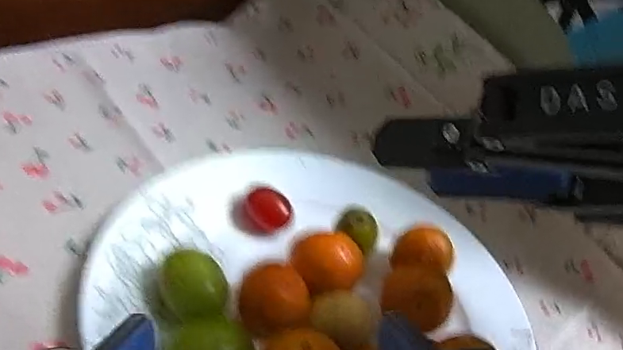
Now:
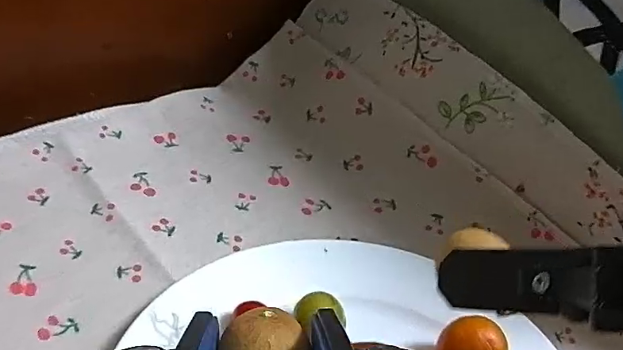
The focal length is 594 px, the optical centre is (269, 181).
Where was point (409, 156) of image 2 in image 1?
[387, 96]
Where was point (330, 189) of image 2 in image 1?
[313, 118]
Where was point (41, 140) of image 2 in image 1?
[61, 54]
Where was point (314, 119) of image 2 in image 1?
[305, 57]
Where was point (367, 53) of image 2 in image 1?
[357, 4]
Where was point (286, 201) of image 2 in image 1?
[273, 124]
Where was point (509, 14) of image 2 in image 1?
out of view
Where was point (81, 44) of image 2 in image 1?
out of view
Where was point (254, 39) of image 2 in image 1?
out of view
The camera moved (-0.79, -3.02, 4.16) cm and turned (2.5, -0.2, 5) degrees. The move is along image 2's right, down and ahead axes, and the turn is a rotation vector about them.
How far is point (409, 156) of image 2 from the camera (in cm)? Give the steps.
In image 1: (387, 96)
Lens distortion: small
Without the rotation = (387, 96) rotated by (-2.5, 0.2, -5) degrees = (382, 112)
Parallax in y = 112 - 156 = -44 px
Pixels from centre = 112 - 181 = -69 px
Depth = (focal length * move down - pixels from centre * move ahead) / parallax = (594 * (-3.02) - (-69) * 4.16) / (-44) = (-1793.88 - (-287.04)) / (-44) = -1506.84 / (-44) = 34.2 cm
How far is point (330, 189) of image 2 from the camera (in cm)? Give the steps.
In image 1: (313, 118)
Lens distortion: small
Without the rotation = (313, 118) rotated by (-2.5, 0.2, -5) degrees = (310, 140)
Parallax in y = 140 - 189 = -49 px
Pixels from centre = 140 - 181 = -41 px
Depth = (focal length * move down - pixels from centre * move ahead) / parallax = (594 * (-3.02) - (-41) * 4.16) / (-49) = (-1793.88 - (-170.56)) / (-49) = -1623.32 / (-49) = 33.1 cm
